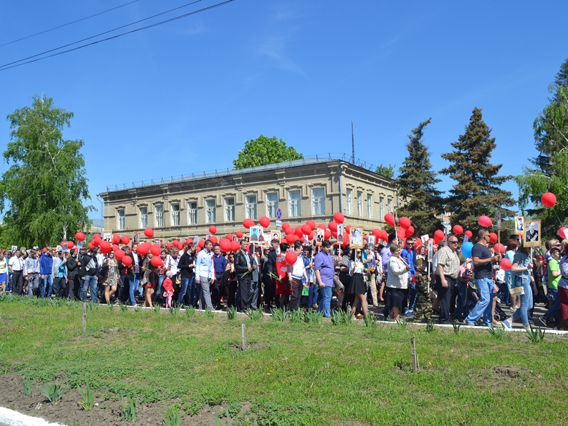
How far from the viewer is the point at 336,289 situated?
42.0ft

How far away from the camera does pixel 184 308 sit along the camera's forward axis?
13.9 metres

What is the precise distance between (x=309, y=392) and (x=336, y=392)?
315mm

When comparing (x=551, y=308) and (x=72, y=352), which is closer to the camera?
(x=72, y=352)

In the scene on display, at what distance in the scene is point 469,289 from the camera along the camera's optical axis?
35.5ft

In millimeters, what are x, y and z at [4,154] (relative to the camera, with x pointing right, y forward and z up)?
(-25604, 45205, 5361)

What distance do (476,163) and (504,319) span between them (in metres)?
32.2

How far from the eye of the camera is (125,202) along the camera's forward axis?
176 feet

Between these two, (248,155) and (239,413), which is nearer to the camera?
(239,413)

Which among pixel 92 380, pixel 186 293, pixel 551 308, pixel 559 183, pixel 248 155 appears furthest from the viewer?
pixel 248 155

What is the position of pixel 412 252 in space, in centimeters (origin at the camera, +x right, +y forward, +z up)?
(362, 1425, -113)

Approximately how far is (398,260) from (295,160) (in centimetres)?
3641

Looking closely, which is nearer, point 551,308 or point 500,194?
point 551,308

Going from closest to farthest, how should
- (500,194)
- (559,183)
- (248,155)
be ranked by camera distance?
(559,183) → (500,194) → (248,155)

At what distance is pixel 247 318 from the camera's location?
37.1 feet

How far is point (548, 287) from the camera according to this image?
464 inches

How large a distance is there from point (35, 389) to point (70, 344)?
2.48 meters

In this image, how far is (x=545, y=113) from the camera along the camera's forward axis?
35.8 m

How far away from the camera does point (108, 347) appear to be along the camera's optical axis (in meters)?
8.74

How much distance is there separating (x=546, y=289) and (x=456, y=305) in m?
3.65

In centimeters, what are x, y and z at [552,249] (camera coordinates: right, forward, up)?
(627, 1191, -86)

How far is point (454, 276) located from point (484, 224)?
276 inches

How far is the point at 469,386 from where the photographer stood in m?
5.97
